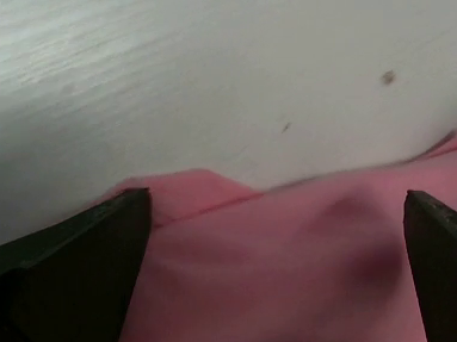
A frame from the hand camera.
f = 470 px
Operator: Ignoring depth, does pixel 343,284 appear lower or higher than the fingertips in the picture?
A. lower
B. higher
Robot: A. lower
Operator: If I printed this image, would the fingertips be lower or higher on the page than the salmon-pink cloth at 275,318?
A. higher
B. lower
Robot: A. higher
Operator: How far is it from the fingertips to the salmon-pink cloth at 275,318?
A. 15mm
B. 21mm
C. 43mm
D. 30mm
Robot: C. 43mm
